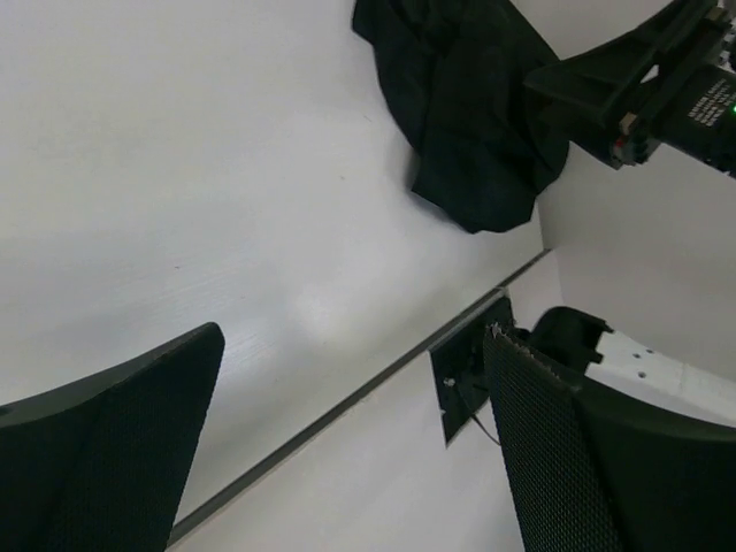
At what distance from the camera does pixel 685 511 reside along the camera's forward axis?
5.7cm

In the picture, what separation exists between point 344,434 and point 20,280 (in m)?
0.28

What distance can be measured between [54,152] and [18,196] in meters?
0.03

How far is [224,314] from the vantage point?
0.33m

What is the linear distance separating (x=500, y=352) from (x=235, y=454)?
27.5 centimetres

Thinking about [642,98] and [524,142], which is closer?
[642,98]

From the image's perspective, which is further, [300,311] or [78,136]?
[300,311]

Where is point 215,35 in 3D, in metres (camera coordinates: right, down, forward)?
(-0.111, -0.178, 0.326)

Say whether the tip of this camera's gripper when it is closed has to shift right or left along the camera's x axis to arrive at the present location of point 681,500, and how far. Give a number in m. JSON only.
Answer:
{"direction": "right", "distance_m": 0.045}

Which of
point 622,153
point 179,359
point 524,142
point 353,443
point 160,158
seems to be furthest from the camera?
point 524,142

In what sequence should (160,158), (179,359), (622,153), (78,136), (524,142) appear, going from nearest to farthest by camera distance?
(179,359) < (78,136) < (160,158) < (622,153) < (524,142)

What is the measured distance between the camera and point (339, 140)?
415mm

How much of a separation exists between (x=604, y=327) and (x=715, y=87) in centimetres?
25.4

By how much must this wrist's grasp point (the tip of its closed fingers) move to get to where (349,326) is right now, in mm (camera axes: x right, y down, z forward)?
(-12, 26, 274)

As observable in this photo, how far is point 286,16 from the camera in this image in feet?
1.22

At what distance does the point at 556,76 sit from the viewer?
1.141ft

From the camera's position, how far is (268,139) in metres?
0.36

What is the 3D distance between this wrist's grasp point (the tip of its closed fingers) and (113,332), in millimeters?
198

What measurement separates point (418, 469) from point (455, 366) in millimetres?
125

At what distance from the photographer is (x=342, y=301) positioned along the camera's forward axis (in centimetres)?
41.7

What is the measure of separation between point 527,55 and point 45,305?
19.98 inches

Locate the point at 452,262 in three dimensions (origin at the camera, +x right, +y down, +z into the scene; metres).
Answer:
(0.103, -0.021, 0.550)

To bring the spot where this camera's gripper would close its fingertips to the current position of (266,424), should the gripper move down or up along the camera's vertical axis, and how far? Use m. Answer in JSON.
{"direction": "down", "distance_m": 0.098}

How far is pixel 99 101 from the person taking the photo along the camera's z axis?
0.888 ft

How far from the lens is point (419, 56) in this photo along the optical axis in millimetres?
464

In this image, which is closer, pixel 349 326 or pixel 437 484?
pixel 349 326

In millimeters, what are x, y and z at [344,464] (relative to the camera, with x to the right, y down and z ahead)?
(-22, 168, 412)
